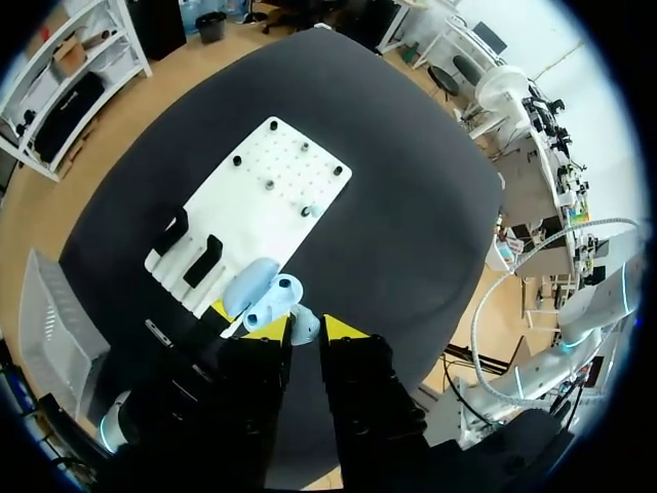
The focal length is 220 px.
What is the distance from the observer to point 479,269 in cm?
35.5

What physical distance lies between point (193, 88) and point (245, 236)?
31.4cm

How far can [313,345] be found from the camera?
0.271 m

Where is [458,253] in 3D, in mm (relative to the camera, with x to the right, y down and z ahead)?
(270, 25, 344)

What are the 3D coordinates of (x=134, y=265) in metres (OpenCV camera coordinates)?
(-0.259, 0.037, 0.233)

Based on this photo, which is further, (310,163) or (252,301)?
(310,163)

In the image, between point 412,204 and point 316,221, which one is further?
point 412,204

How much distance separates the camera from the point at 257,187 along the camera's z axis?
28.1 centimetres

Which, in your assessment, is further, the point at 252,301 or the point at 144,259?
the point at 144,259

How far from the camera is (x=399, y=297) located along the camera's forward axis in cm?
30.6

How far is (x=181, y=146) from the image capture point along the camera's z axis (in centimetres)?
27.0

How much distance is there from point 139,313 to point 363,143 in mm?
443

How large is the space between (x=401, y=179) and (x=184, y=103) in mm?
410

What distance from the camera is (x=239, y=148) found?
0.283 meters

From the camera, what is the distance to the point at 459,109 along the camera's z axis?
1.362 meters

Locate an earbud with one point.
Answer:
(303,327)

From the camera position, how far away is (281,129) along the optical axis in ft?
0.983

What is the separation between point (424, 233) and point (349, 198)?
0.143 metres
